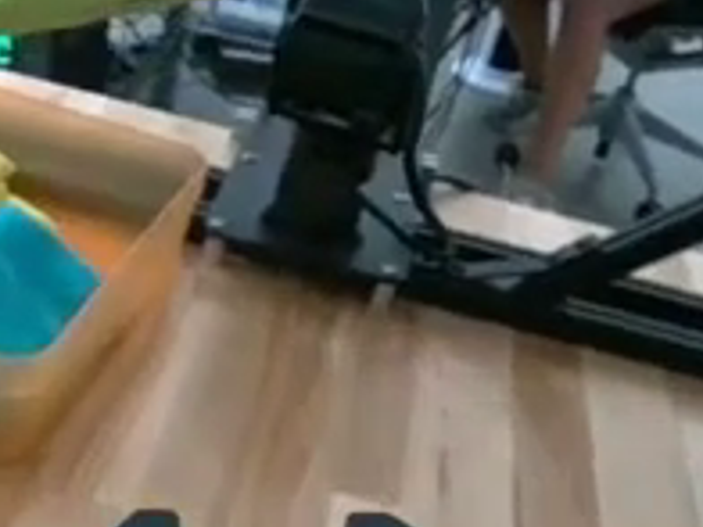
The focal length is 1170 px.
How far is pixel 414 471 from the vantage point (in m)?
0.60

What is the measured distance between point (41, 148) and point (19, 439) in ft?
0.87

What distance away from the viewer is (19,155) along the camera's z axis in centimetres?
72.4

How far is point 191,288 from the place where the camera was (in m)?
0.69

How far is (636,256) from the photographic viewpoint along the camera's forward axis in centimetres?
72.4

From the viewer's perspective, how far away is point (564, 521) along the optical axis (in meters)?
0.59

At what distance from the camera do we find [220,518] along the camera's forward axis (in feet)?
1.72

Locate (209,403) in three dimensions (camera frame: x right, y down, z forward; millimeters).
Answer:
(-75, 73, 599)

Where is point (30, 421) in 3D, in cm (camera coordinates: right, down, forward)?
(-14.3, 7.0, 50.2)

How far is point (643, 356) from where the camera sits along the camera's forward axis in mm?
751

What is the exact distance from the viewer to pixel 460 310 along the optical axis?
0.75 metres

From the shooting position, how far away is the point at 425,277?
0.74 m

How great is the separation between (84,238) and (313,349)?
0.508ft

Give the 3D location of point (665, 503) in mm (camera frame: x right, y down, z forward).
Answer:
(162, 127, 629)
